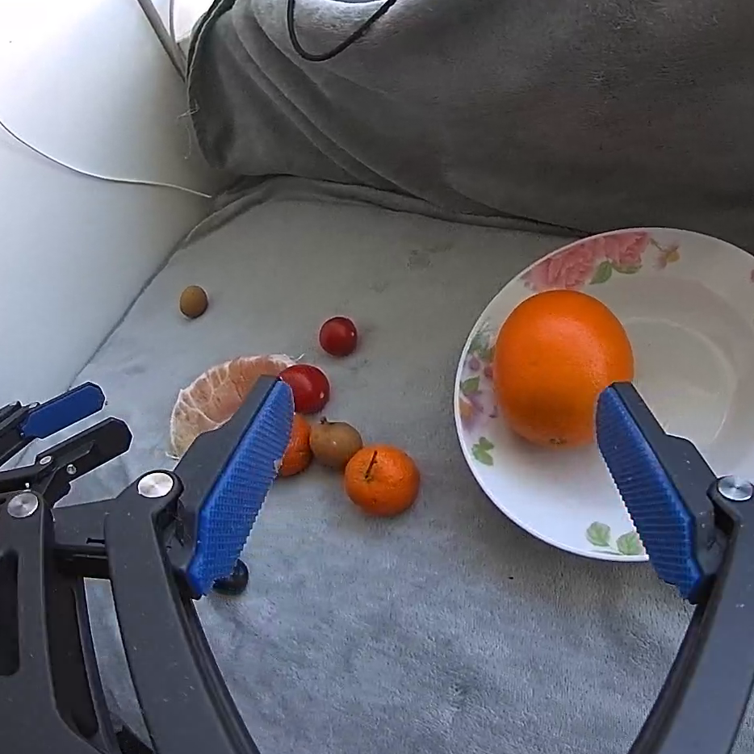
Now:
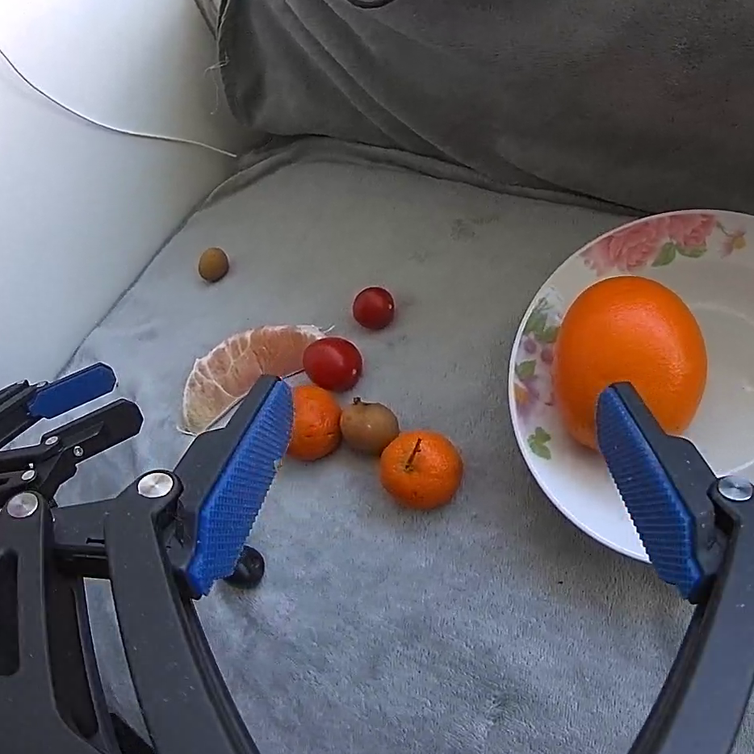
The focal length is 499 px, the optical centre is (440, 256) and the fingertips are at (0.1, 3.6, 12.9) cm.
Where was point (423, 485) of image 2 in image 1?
[381, 493]
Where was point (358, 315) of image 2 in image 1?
[324, 343]
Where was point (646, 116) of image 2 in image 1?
[575, 145]
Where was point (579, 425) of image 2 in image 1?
[523, 433]
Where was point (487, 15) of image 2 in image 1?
[424, 61]
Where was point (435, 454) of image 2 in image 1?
[391, 464]
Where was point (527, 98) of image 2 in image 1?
[468, 135]
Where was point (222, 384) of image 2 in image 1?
[205, 412]
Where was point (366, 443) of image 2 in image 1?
[332, 459]
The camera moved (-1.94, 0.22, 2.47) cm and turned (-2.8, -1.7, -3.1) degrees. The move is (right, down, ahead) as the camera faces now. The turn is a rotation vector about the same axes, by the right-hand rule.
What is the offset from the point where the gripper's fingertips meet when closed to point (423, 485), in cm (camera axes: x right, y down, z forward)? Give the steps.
Match in image 1: (381, 493)
Lens distortion: too large to triangulate
Estimated depth ≈ 19.6 cm
Right of the camera ≈ -0.7 cm
Down from the camera ≈ 9.8 cm
Offset = (right, down, depth) − fingertips = (-0.7, 9.8, 19.6) − (0.1, 3.6, 12.9) = (-0.8, 6.2, 6.7) cm
Would closing now pinch that exact spot? no
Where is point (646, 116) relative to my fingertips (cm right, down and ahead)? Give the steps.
Match in image 1: (575, 145)
Lens distortion: too large to triangulate
Estimated depth ≈ 23.4 cm
Right of the camera ≈ 10.6 cm
Down from the camera ≈ -7.2 cm
Offset = (right, down, depth) − fingertips = (10.6, -7.2, 23.4) − (0.1, 3.6, 12.9) = (10.5, -10.8, 10.5) cm
Would closing now pinch that exact spot? no
